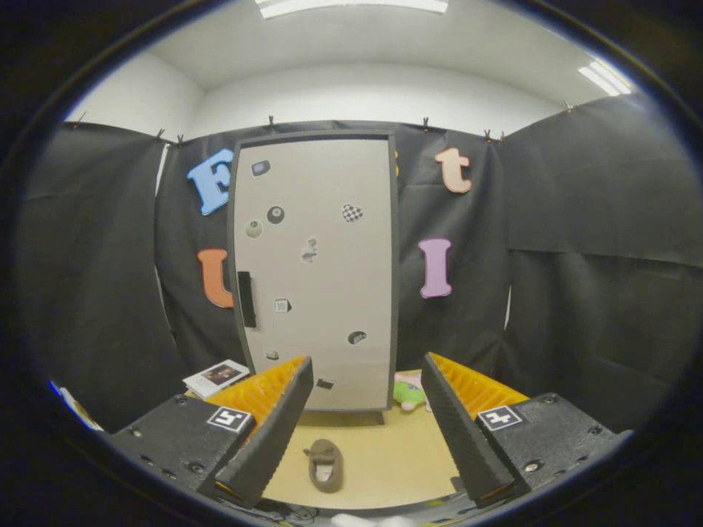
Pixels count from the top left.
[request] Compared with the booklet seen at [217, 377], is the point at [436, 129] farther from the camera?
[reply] yes
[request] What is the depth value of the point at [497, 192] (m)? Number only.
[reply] 1.029
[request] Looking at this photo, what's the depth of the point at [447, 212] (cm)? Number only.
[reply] 108.8
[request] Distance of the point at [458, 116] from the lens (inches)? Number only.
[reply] 40.2
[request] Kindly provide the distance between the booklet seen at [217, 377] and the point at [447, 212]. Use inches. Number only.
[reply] 52.1
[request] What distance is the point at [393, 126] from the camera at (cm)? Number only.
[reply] 102.6
